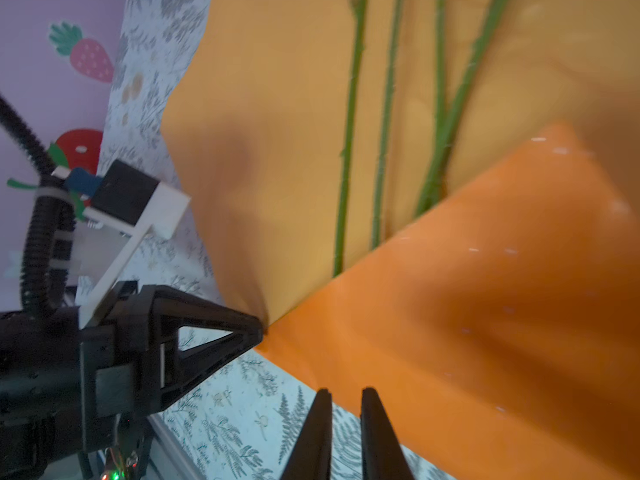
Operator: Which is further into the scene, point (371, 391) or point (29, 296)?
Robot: It would be point (29, 296).
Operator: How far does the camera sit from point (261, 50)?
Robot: Point (261, 50) sits about 11.0 inches away.
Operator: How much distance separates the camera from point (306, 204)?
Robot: Roughly 9.0 inches.
